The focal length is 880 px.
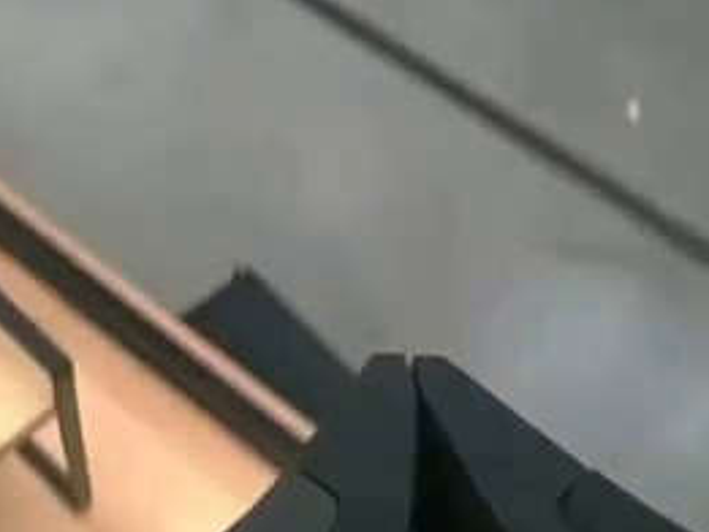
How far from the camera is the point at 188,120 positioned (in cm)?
194.9

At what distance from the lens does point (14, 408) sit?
1.241 ft

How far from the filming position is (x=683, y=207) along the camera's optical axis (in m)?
2.099

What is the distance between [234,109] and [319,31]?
1.210 feet

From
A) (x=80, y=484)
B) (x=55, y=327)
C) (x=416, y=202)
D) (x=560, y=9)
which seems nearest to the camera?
(x=80, y=484)

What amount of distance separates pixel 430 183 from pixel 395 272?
10.82 inches

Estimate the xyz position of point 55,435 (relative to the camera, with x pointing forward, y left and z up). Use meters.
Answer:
(0.542, 0.186, -0.105)

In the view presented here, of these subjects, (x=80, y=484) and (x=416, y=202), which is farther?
(x=416, y=202)

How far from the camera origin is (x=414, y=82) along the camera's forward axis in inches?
85.02

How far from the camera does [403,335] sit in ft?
5.672

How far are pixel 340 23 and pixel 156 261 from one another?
88.2 cm

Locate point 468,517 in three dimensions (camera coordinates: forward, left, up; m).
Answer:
(0.081, -0.010, -0.023)

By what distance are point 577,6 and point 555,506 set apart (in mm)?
2603

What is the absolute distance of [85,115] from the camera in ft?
6.245

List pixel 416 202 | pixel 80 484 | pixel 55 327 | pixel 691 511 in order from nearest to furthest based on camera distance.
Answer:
pixel 80 484
pixel 55 327
pixel 691 511
pixel 416 202

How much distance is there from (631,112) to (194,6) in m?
1.148

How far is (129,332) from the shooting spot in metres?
0.600

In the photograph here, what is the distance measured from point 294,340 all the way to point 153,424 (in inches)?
5.01

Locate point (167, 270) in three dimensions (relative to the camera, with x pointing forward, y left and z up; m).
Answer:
(1.710, 0.368, -0.007)

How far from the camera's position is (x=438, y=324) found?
5.786 ft

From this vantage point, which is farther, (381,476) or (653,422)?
(653,422)

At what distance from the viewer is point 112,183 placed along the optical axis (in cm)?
180.9

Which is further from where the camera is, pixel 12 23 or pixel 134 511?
pixel 12 23
